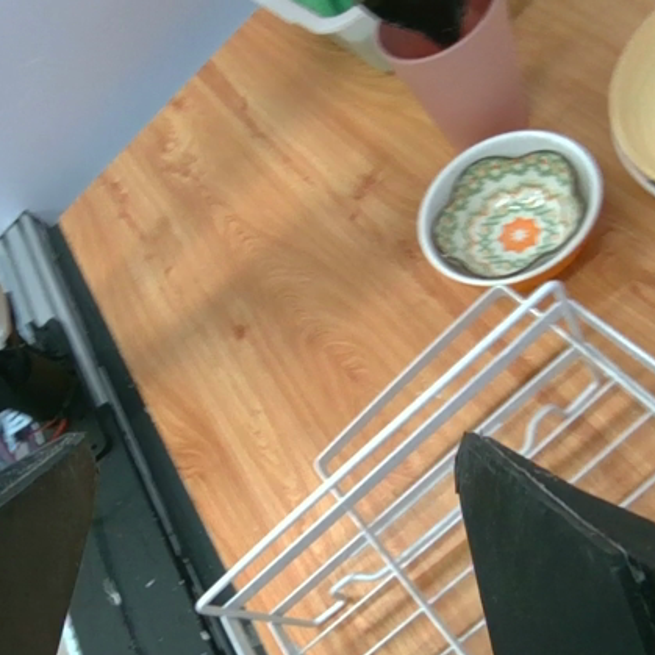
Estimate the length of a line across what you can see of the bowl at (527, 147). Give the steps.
True span ≈ 10.4 cm
Edges: (502, 283), (517, 132)
Span in the image = √((517 - 502)² + (283 - 132)²) = 152 px
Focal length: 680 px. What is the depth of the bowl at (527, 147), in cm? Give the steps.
Distance = focal length × true span / span in the image = 680 × 10.4 / 152 = 46.5 cm
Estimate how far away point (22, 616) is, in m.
0.109
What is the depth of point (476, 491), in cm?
13.2
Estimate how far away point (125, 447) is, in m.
0.628
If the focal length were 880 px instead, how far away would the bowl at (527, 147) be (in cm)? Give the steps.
Distance = focal length × true span / span in the image = 880 × 10.4 / 152 = 60.2 cm
